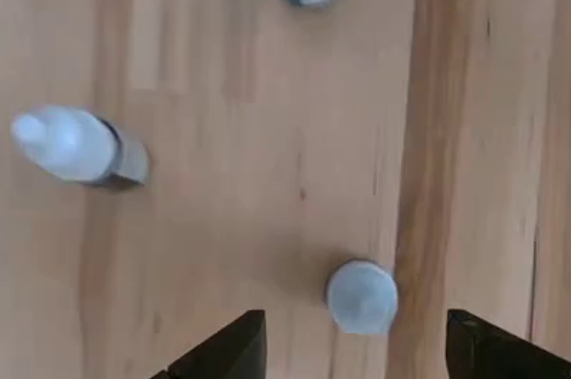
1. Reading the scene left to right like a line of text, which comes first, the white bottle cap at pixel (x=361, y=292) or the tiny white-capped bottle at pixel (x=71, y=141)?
The tiny white-capped bottle.
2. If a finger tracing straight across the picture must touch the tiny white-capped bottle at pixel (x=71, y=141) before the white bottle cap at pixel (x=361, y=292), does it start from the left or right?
Left.
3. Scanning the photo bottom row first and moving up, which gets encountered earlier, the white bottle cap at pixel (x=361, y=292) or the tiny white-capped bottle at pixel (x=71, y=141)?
The white bottle cap.
